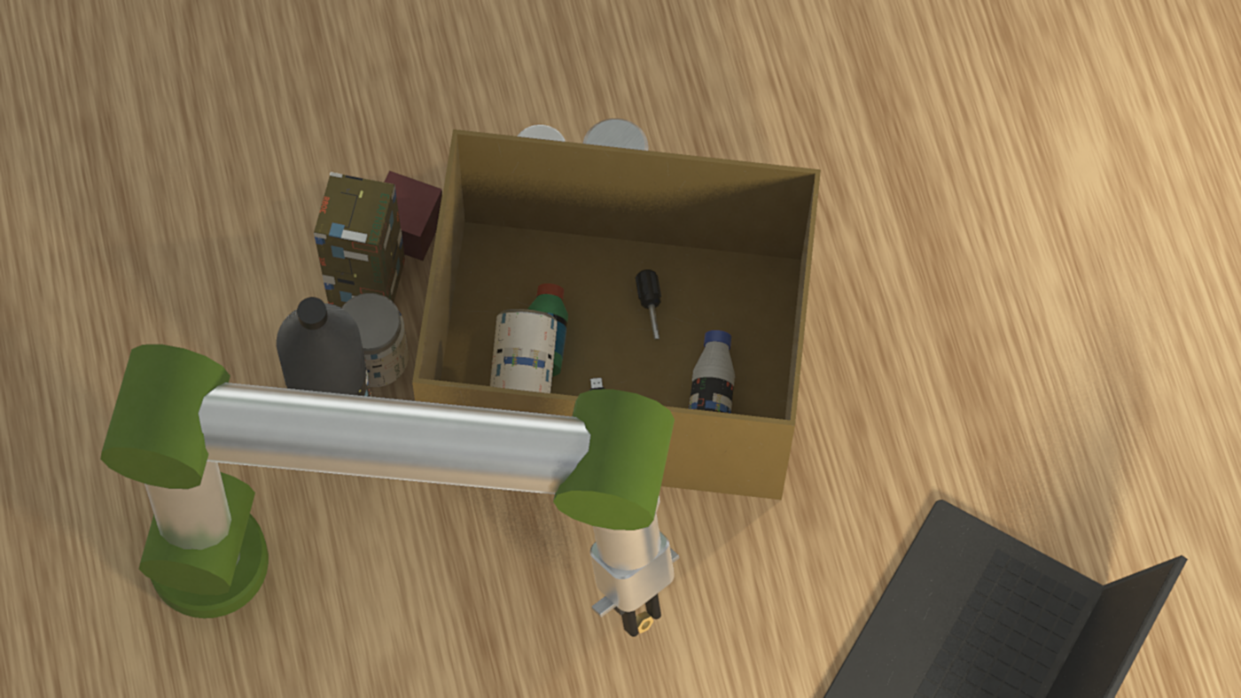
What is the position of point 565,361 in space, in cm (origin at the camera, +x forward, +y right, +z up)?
(319.5, -6.1, -1.4)

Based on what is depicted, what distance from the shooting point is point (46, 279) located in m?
3.231

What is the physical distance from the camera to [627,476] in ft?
8.912

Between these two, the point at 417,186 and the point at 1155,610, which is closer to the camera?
the point at 1155,610

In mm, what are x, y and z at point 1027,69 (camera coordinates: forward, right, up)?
(3355, 482, 331)

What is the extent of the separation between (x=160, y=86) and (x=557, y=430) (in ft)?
2.824

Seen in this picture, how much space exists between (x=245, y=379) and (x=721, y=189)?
0.577 meters

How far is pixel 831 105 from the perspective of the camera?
3333 mm

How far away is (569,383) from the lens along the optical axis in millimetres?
3184

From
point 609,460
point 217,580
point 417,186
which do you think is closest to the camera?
point 609,460

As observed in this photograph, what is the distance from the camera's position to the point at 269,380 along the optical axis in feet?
10.449

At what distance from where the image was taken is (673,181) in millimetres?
3106

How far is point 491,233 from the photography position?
3.258 meters

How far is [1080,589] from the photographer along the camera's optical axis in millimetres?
3084

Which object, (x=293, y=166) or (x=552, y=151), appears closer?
(x=552, y=151)

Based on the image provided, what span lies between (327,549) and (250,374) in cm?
22.9

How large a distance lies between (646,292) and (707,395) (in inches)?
5.97
